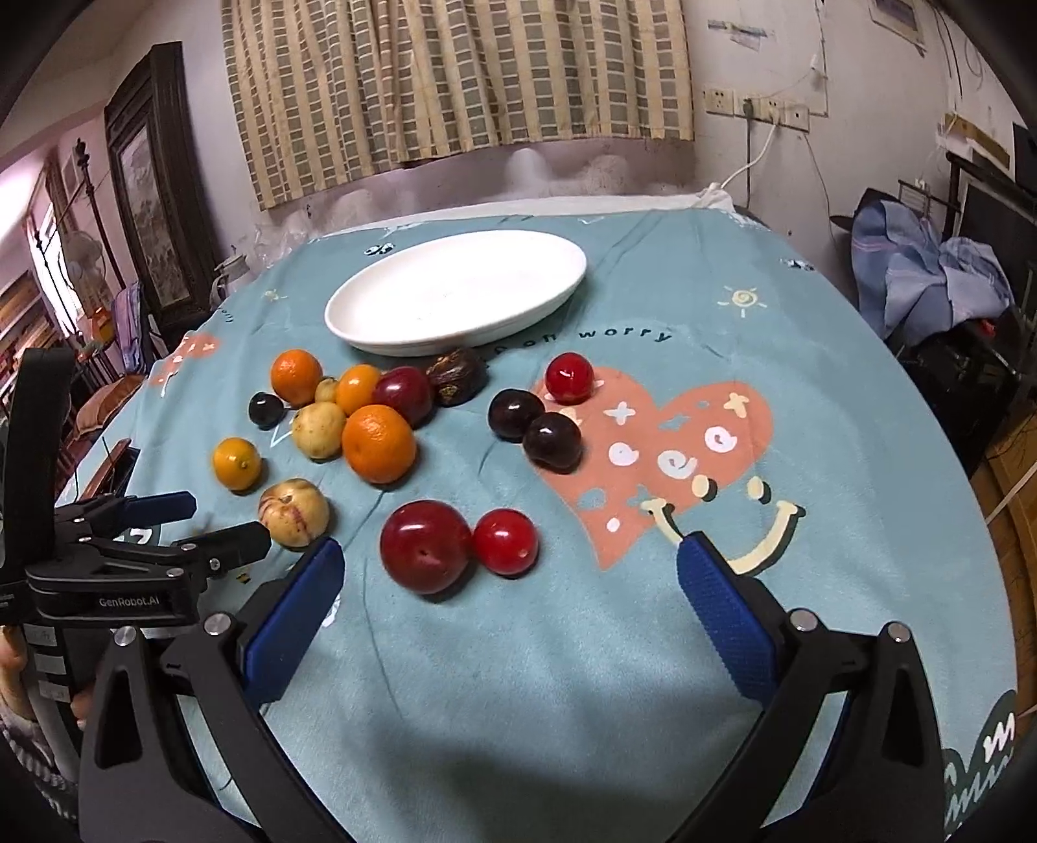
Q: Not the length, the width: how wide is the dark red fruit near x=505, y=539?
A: Probably around 28 mm.
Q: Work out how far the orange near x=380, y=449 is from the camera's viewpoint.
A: I'd estimate 203 mm.
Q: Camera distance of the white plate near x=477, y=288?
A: It's about 390 mm away.
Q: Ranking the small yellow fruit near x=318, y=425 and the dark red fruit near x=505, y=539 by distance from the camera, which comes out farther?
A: The small yellow fruit is more distant.
